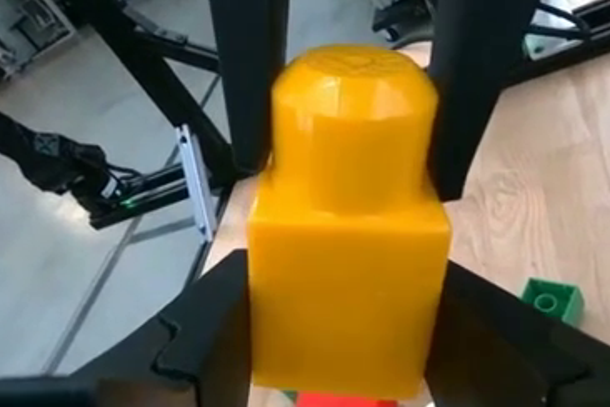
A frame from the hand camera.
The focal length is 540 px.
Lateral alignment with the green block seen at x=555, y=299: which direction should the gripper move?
Right

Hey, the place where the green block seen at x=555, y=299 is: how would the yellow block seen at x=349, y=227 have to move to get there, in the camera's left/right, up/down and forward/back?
166mm right, 69mm down, 261mm forward

